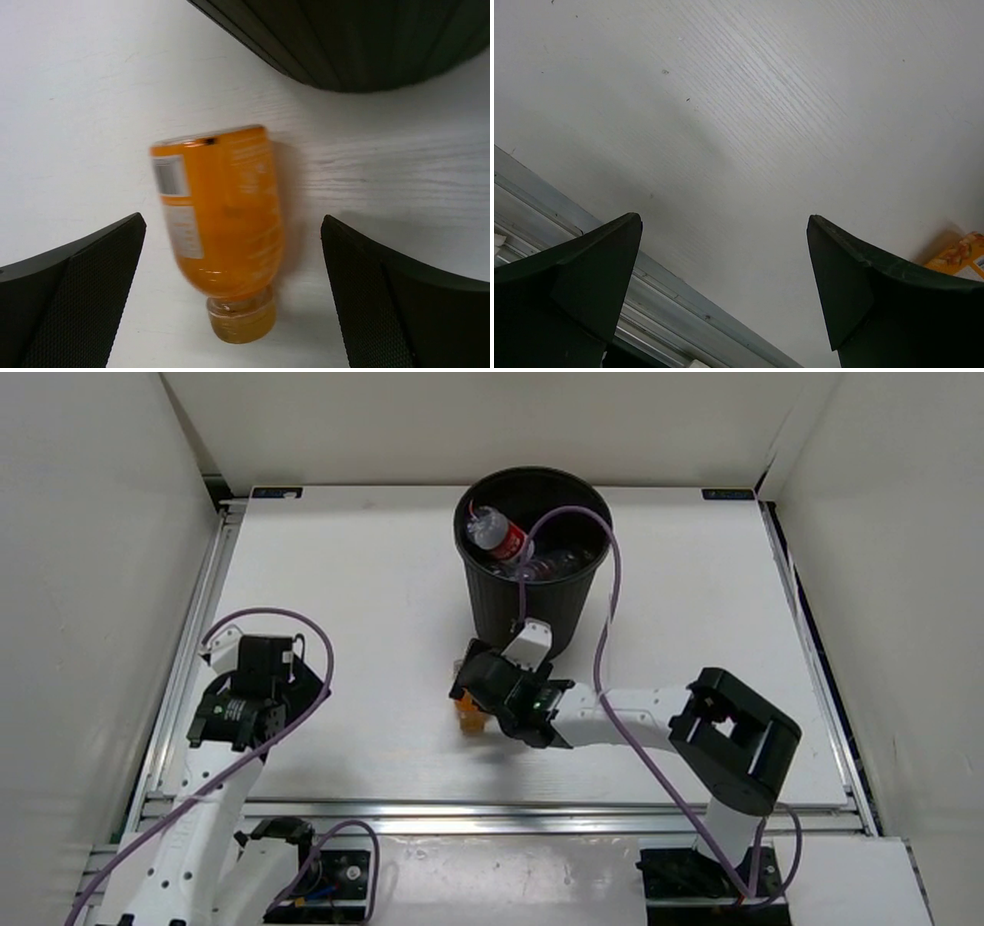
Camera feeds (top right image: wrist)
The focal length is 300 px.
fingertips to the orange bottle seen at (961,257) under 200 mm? no
